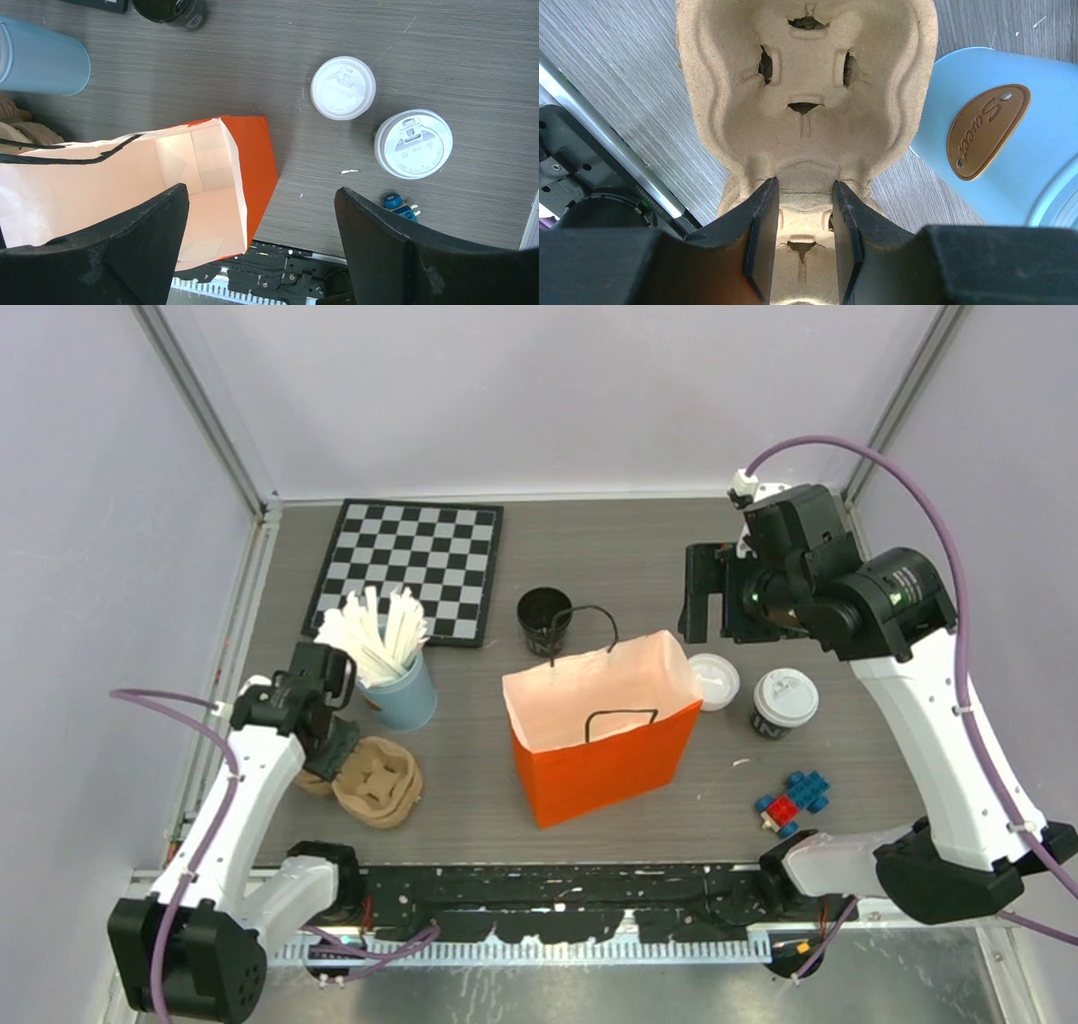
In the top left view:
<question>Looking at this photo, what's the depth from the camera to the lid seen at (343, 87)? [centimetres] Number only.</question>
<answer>41.0</answer>
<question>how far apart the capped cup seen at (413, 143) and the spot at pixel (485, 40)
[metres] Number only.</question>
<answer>0.219</answer>
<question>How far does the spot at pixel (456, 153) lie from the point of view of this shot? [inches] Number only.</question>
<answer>16.9</answer>
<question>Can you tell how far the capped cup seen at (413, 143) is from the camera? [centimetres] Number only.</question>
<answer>33.8</answer>
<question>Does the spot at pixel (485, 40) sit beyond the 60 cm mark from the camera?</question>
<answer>No.</answer>
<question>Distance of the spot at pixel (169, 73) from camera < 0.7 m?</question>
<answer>Yes.</answer>
